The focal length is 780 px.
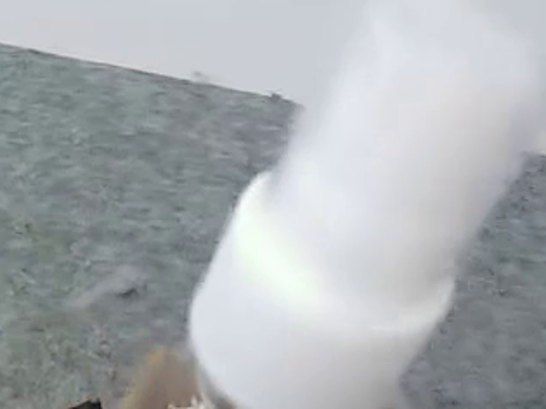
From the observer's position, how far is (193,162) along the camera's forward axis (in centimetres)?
38.1

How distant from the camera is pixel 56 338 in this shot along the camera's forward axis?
0.29m

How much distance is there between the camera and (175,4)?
1.338ft

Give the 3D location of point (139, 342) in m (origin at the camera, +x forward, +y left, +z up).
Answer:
(0.298, 0.052, -0.054)

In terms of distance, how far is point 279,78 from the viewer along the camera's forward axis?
425 millimetres

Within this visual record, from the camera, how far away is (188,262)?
0.33m

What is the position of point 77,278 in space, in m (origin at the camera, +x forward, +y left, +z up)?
(0.317, 0.081, -0.030)

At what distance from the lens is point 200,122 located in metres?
0.40

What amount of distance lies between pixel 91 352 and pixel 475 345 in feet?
0.51

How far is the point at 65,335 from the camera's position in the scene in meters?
0.29

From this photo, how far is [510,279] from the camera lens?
35.1 cm

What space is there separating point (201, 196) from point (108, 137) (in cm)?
5.9

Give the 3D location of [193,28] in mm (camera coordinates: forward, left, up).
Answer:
(414, 42, 91)

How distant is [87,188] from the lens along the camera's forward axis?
0.36 metres
